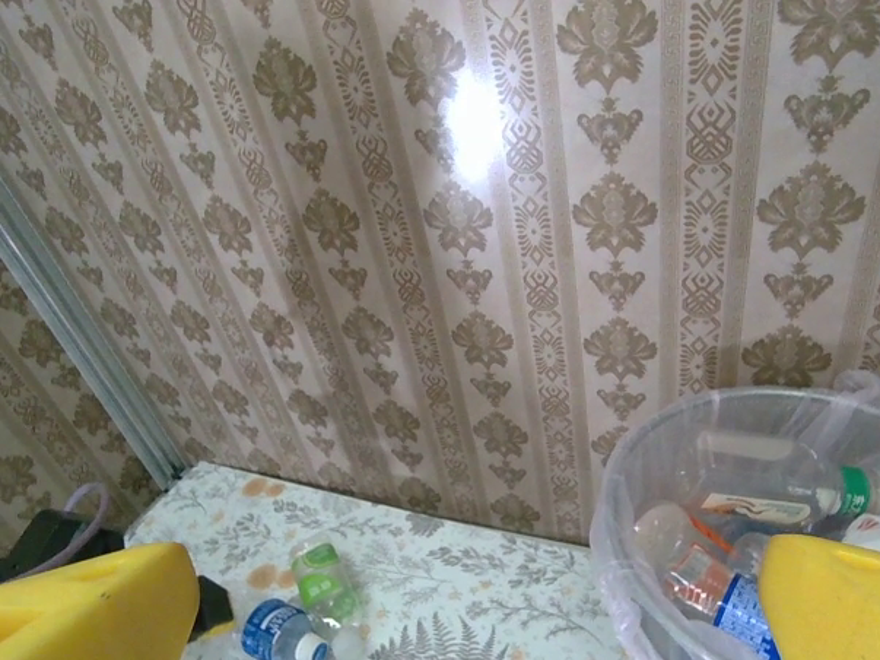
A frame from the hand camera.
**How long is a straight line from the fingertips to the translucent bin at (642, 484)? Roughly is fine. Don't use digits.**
three hundred ninety-three millimetres

